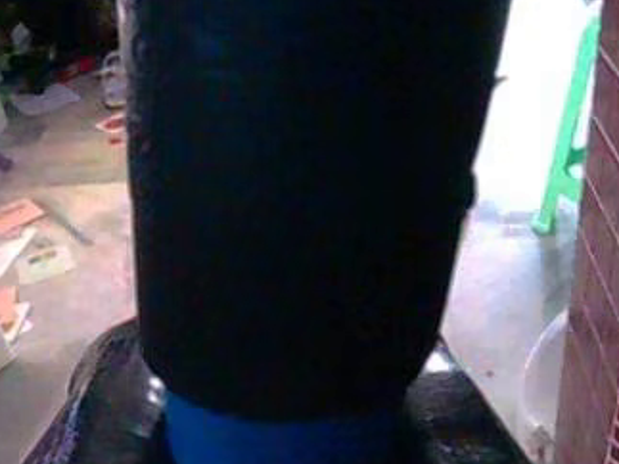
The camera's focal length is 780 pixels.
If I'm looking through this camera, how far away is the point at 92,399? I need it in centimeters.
Its depth is about 6.2cm.
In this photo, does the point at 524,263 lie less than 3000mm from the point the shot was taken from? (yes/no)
Yes.
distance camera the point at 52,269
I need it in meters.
About 1.475m from the camera.
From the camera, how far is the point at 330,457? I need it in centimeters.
It's 6.1cm away.
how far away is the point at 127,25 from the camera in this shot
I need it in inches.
Its depth is about 2.7in.
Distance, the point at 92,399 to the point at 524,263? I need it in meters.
Approximately 1.284m.
